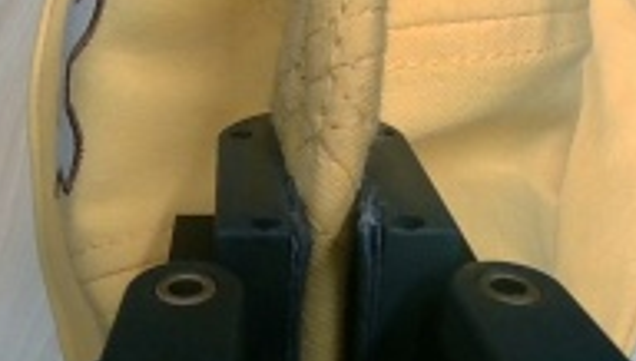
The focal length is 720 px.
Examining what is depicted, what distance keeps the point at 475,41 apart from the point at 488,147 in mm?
23

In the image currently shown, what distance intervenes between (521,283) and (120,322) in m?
0.04

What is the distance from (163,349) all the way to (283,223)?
0.074ft

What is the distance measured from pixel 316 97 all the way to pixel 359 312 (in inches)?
1.04

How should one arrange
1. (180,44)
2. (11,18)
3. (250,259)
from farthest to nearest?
(11,18) → (180,44) → (250,259)

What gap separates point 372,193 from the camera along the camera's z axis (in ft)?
0.29

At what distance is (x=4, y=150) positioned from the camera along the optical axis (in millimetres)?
462

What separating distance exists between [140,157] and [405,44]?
5.5cm

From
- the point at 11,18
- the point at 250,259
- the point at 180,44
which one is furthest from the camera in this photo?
the point at 11,18

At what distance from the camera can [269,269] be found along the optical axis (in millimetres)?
81

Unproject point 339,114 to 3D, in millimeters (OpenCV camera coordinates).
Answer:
(2, -8, 89)

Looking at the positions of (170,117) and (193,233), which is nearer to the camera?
(193,233)

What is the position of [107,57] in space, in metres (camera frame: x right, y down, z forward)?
(-0.041, -0.024, 0.137)

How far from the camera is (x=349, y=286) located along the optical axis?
0.294ft

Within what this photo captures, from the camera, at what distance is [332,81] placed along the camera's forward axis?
8.8cm

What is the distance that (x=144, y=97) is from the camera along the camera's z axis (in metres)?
0.14

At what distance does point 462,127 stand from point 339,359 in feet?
0.19

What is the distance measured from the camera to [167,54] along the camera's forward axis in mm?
141

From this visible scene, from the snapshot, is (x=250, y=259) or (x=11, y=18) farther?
(x=11, y=18)

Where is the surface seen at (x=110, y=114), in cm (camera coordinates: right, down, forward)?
(-4.1, -1.3, 13.7)

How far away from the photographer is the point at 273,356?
0.08 m

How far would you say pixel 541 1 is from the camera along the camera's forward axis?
137mm
